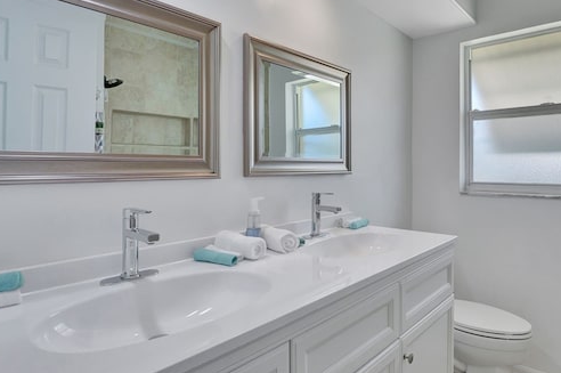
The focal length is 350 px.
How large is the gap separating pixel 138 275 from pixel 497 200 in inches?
75.7

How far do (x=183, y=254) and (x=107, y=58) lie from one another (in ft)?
1.98

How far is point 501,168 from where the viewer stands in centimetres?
202

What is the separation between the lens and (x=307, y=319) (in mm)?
778

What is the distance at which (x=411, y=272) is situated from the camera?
116 cm

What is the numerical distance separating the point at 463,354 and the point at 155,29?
189 cm

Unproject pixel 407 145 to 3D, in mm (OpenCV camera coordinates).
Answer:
(847, -274, 2258)

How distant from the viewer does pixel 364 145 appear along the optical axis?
6.19 ft

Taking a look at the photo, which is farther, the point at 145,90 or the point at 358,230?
the point at 358,230

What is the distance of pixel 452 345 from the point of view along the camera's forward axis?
1.47 meters

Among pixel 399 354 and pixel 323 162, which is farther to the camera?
pixel 323 162

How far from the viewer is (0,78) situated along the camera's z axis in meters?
0.83

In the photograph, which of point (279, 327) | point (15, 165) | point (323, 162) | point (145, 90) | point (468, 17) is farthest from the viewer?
point (468, 17)

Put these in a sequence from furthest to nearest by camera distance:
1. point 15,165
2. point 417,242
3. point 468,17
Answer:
point 468,17 > point 417,242 > point 15,165

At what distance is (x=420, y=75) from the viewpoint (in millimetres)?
2254

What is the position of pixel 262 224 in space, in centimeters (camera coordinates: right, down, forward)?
(-6, 14, 138)

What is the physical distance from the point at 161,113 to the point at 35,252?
0.48 metres

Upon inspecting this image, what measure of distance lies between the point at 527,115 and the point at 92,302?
223 centimetres

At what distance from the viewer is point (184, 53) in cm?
114

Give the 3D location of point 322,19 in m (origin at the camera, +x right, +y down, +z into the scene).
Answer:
(0.20, -0.78, 1.60)

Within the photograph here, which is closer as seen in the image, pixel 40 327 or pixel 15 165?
pixel 40 327

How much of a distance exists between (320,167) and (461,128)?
1092 millimetres

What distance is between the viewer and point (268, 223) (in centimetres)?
141
